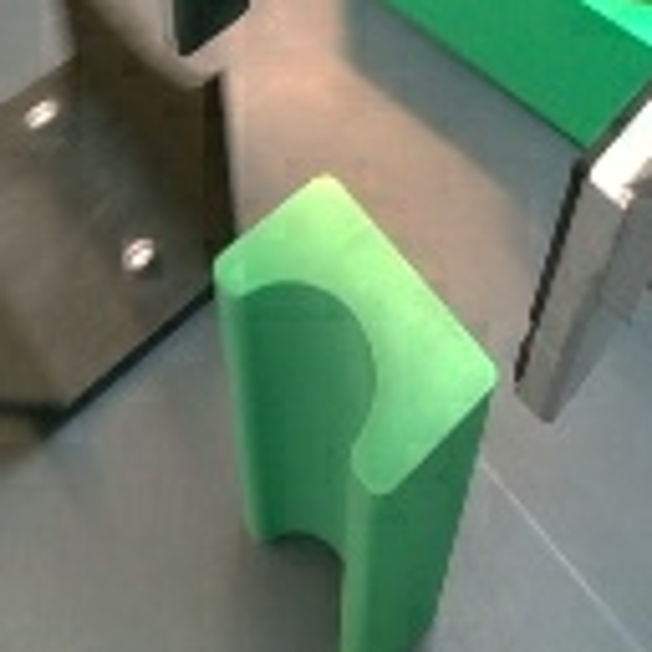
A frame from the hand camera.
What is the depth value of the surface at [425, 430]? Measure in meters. 0.164m
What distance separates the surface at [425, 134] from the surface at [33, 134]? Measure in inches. 6.5in
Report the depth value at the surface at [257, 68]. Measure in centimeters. 36.2cm
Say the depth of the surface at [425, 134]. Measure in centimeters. 34.4cm
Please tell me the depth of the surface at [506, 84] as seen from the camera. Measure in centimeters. 35.2cm
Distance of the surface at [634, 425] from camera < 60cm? yep
